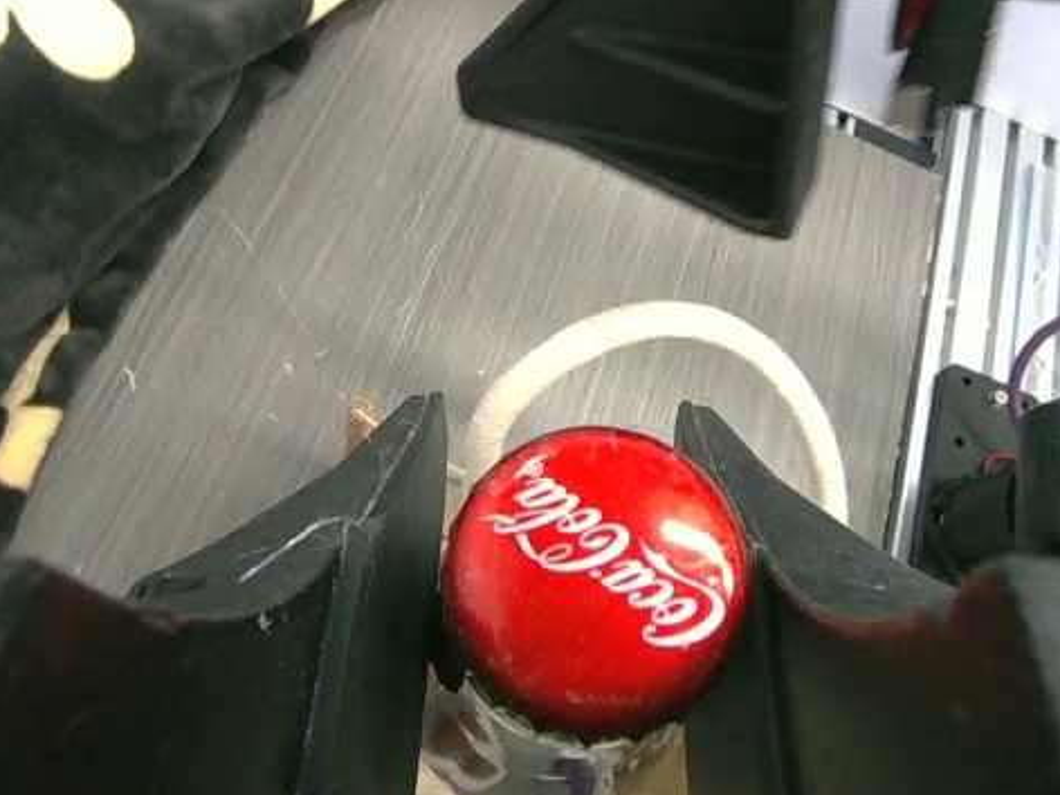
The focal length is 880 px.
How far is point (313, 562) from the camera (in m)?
0.080
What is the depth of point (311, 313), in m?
0.450
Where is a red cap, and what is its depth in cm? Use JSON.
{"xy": [598, 558], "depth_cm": 8.2}
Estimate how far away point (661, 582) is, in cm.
7.6
